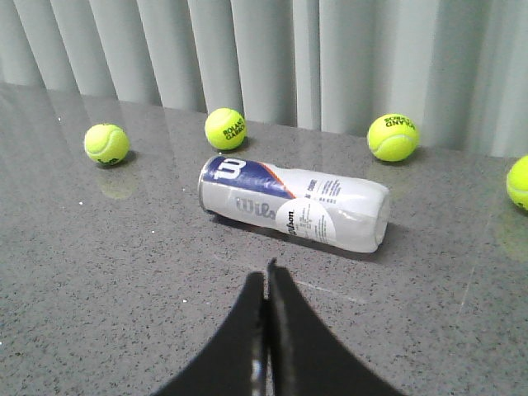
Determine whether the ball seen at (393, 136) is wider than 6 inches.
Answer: Nope
